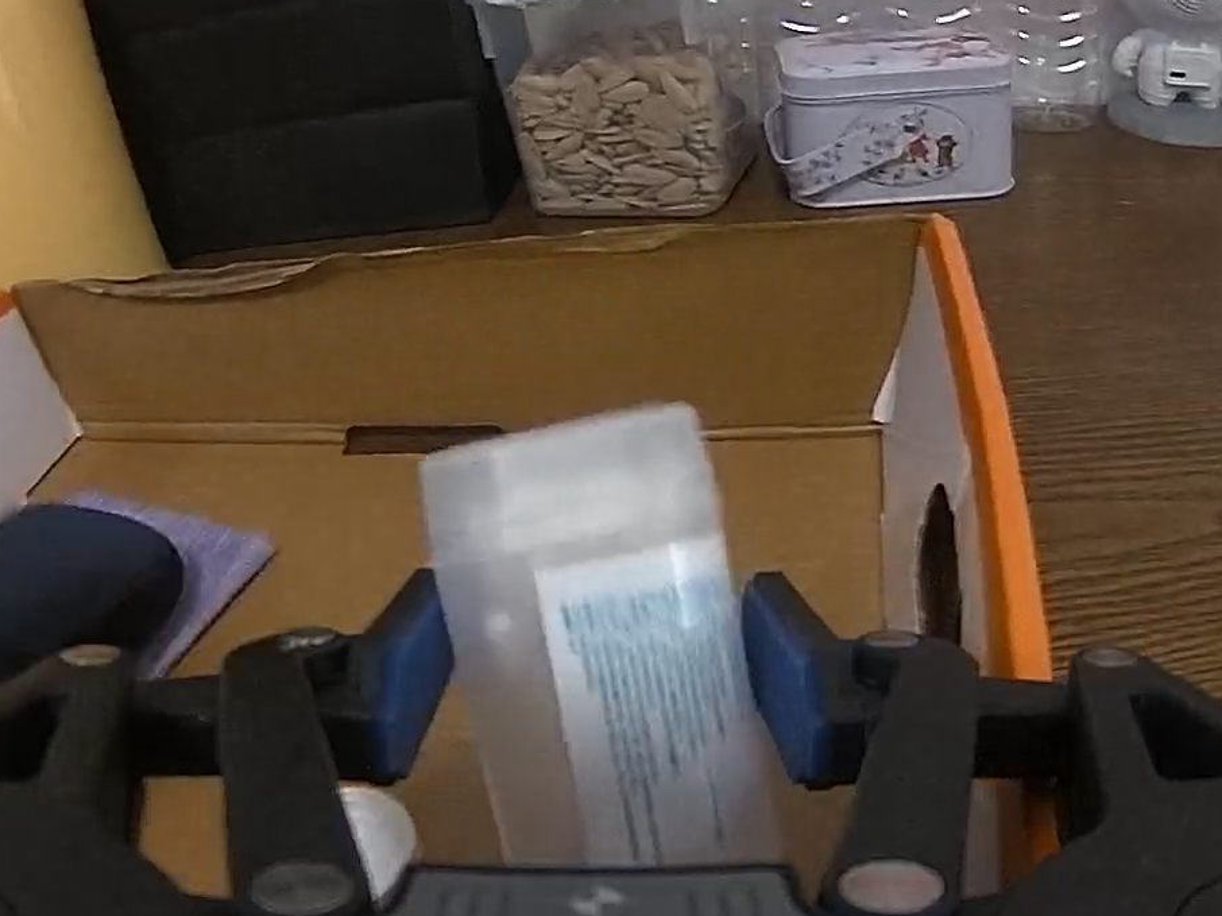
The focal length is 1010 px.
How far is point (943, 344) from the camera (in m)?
0.213
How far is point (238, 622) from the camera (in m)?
0.262
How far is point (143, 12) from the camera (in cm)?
47.0
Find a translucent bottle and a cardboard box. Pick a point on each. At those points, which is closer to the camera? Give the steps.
Translucent bottle: at (611, 636), depth ≈ 11.6 cm
Cardboard box: at (464, 328), depth ≈ 29.9 cm
Comparison: 11.6 < 29.9
Closer to the camera: translucent bottle
